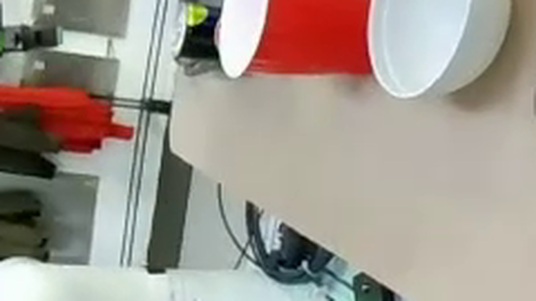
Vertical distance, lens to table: 295 millimetres
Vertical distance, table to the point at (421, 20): 16 millimetres
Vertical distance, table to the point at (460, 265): 0 millimetres
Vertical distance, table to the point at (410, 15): 23 millimetres
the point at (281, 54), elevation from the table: 82 millimetres
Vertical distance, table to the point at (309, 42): 65 millimetres
